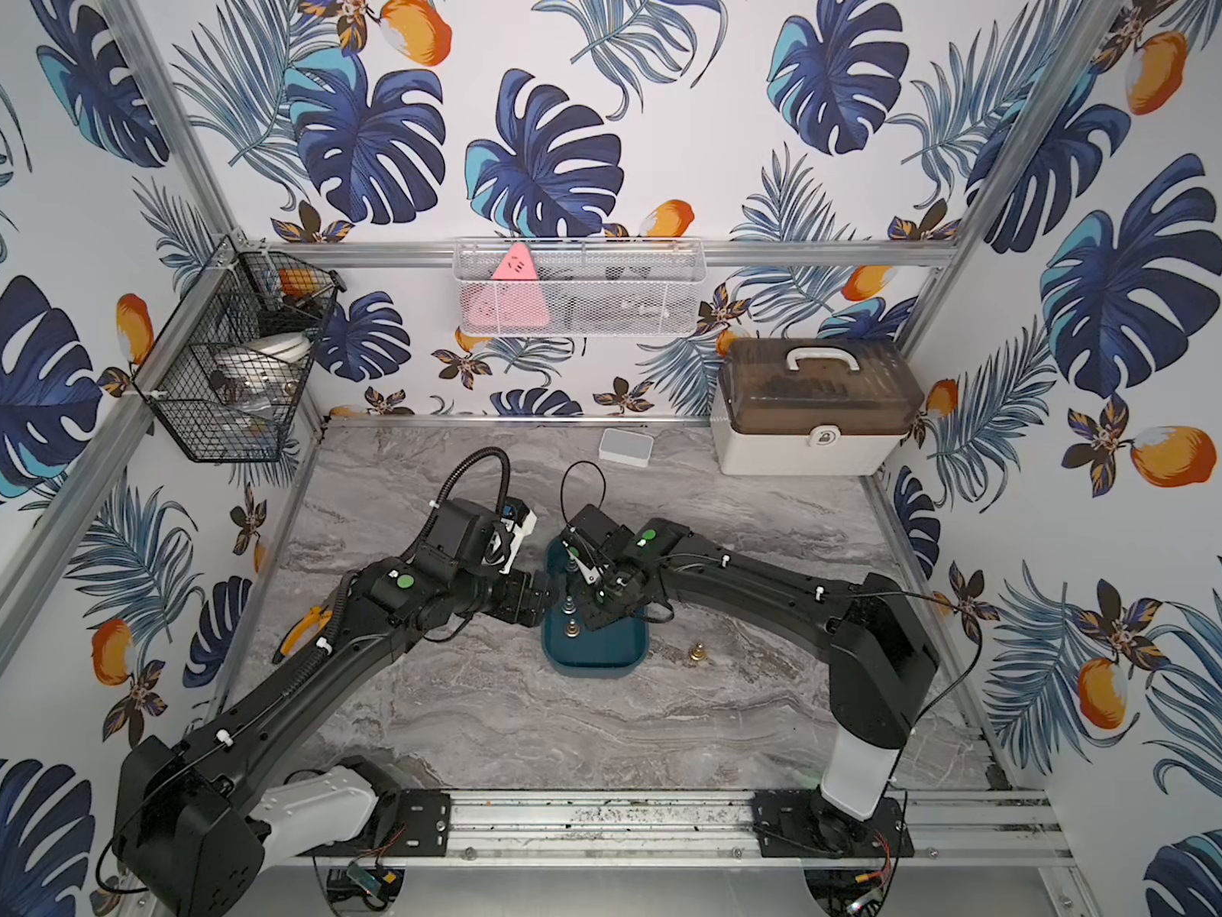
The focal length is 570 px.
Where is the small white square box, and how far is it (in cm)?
(628, 447), 117.4 cm
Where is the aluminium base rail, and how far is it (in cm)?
(525, 824), 77.4 cm
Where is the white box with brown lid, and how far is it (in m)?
(771, 419), 1.043 m
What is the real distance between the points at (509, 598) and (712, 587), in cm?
24.8
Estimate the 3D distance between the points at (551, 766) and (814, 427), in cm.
71.6
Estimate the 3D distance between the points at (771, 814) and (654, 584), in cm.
41.2
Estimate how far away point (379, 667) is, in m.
0.53
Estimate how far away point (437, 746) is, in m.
0.83
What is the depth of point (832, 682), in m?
0.48
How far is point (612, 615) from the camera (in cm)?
77.0
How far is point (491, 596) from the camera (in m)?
0.67
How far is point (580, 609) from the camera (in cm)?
76.5
